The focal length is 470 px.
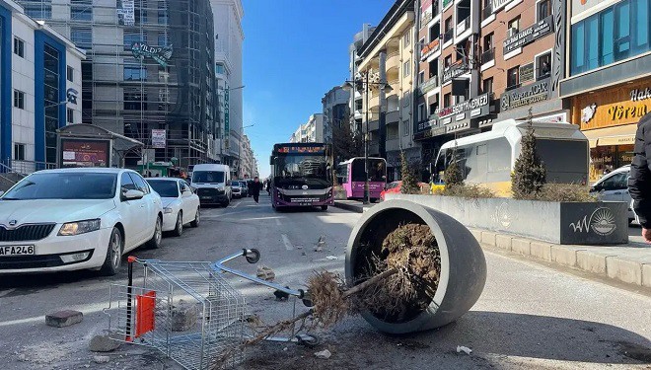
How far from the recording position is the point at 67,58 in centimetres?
4053

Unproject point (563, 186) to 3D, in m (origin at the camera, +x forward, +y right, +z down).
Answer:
(8.84, 4.52, 0.04)

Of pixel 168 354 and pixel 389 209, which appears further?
pixel 389 209

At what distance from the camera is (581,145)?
46.9 ft

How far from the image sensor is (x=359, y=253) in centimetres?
438

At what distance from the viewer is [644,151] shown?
316 centimetres

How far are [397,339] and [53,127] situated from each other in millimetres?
41151

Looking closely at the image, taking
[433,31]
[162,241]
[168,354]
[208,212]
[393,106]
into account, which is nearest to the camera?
[168,354]

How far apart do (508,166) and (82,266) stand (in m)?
11.9

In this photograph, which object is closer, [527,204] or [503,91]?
[527,204]

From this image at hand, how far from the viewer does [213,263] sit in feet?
12.5

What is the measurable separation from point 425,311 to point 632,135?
60.3 feet

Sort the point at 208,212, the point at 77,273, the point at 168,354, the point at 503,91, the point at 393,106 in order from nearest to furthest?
the point at 168,354 < the point at 77,273 < the point at 208,212 < the point at 503,91 < the point at 393,106

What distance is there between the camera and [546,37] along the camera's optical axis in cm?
2314

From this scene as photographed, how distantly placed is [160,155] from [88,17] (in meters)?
16.7

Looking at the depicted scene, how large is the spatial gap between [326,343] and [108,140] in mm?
21236

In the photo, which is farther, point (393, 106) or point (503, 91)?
point (393, 106)

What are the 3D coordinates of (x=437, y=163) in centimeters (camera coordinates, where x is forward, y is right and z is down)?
(1992, 479, -93)

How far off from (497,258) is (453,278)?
5.21 metres

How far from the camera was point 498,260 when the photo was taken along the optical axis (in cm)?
801

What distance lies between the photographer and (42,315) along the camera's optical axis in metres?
4.74

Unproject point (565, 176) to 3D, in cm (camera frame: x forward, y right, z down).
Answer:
(1417, 731, -27)

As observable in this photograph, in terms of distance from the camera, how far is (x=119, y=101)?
50000 millimetres
